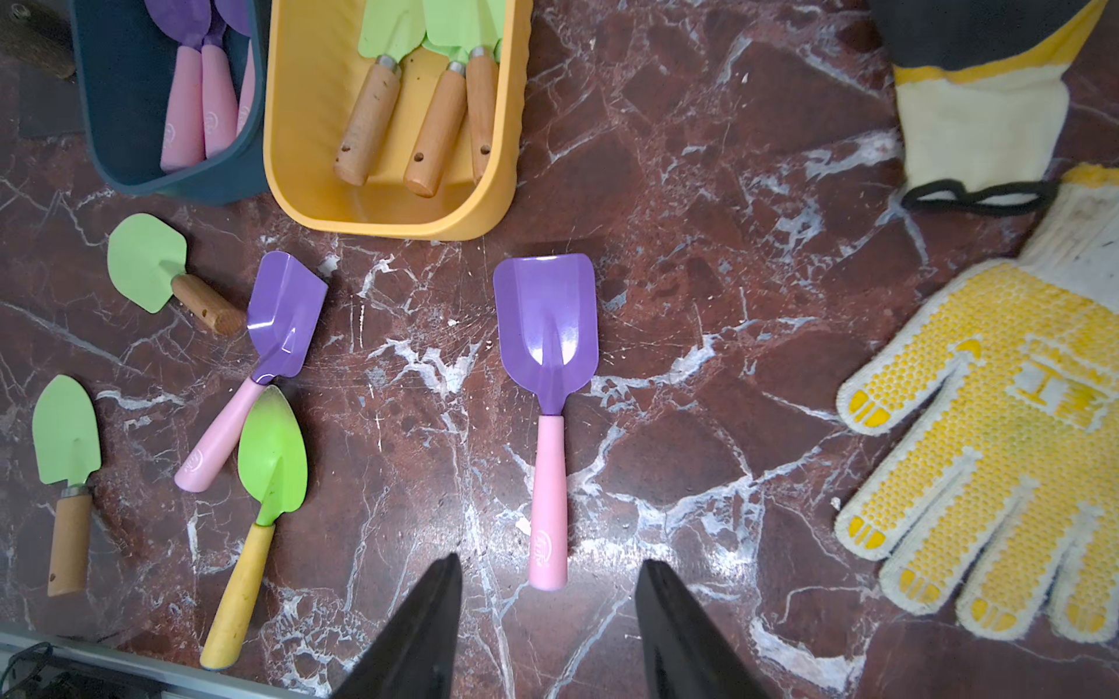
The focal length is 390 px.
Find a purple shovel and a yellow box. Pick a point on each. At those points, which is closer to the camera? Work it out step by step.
Purple shovel: pixel (289, 292), depth ≈ 31.6 cm
Yellow box: pixel (316, 64), depth ≈ 27.7 cm
Depths: 27.7 < 31.6
Answer: yellow box
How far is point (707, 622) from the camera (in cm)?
7.1
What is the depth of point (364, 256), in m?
0.32
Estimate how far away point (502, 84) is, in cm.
21.6
